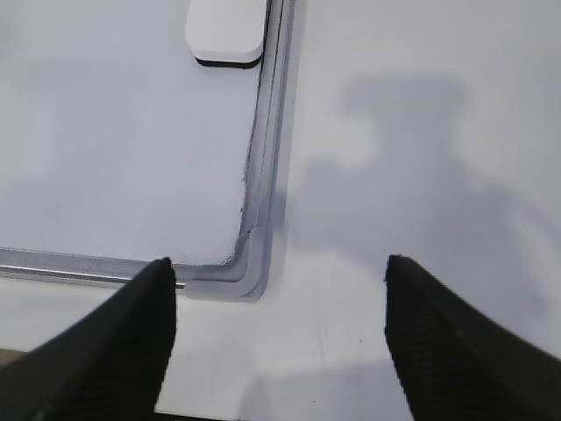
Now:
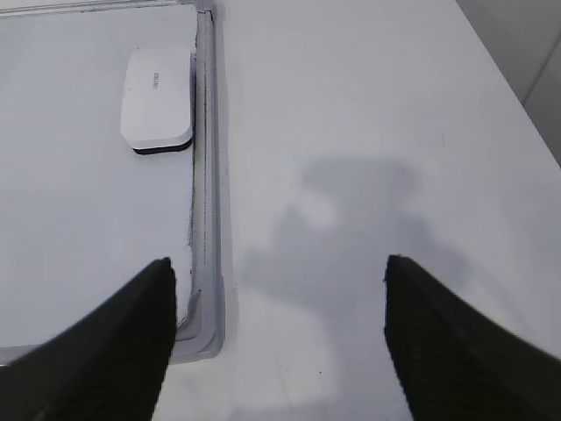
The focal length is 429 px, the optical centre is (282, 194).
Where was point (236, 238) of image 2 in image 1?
[293, 179]
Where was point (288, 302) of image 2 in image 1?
[339, 260]
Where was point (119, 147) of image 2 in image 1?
[180, 53]
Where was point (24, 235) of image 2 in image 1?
[75, 137]
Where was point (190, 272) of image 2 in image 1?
[241, 210]
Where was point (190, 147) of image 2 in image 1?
[257, 66]
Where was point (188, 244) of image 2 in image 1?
[243, 179]
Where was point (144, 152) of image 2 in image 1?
[207, 63]
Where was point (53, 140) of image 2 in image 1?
[110, 33]
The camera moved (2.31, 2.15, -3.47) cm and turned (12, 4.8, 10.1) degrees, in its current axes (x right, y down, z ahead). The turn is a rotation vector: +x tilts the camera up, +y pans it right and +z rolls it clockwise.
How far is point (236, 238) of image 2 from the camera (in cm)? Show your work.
In image 1: (293, 179)
Lens distortion: small
Without the rotation = (293, 179) rotated by (-12, -4.8, -10.1) degrees = (262, 271)
Disparity in y = 271 − 238 = 33 px
Pixels from centre = 271 − 194 = 77 px
Depth = (focal length × move down − pixels from centre × move ahead) / disparity = (429 × 2.15 − 77 × (-3.47)) / 33 = (922.35 − (-267.19)) / 33 = 1189.54 / 33 = 36.0 cm
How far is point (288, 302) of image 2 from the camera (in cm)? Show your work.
In image 1: (339, 260)
Lens distortion: small
Without the rotation = (339, 260) rotated by (-12, -4.8, -10.1) degrees = (324, 346)
Disparity in y = 346 − 302 = 44 px
Pixels from centre = 346 − 194 = 152 px
Depth = (focal length × move down − pixels from centre × move ahead) / disparity = (429 × 2.15 − 152 × (-3.47)) / 44 = (922.35 − (-527.44)) / 44 = 1449.79 / 44 = 32.9 cm
